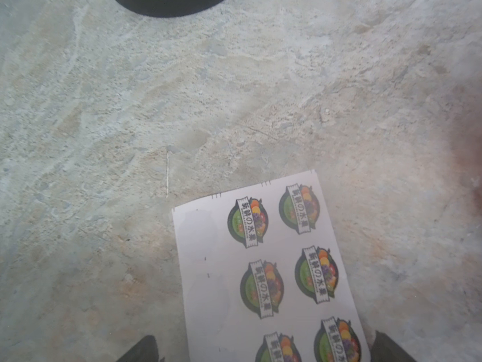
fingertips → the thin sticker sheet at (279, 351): 0.008 meters
